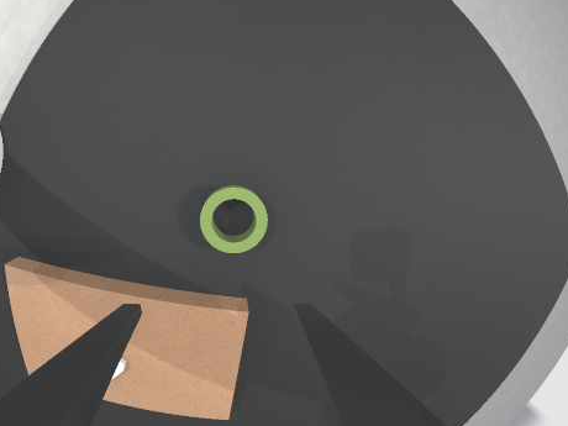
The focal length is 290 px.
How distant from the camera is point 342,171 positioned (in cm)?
23.2

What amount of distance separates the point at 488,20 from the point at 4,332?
226.9 centimetres

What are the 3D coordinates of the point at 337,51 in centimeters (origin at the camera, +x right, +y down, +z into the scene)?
(4.8, -13.4, 21.3)

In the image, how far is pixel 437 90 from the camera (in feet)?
0.776

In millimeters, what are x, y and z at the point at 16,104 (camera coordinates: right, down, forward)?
(-234, -99, 164)

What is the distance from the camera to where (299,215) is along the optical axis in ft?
0.761

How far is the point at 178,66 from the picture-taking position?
7.56 inches

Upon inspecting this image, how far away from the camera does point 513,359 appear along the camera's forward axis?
1.185 feet

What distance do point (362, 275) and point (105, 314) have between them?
22.5cm

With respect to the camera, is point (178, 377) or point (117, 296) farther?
point (178, 377)

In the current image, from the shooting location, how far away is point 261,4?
194 millimetres

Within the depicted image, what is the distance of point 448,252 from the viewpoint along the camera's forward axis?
27.1 cm

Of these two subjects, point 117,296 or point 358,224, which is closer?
point 117,296

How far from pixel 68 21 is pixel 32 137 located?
0.110 metres

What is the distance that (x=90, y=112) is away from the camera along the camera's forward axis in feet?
0.603

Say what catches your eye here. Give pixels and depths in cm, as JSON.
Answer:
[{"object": "box", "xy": [162, 348], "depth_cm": 20.6}]

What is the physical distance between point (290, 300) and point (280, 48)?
0.210 meters
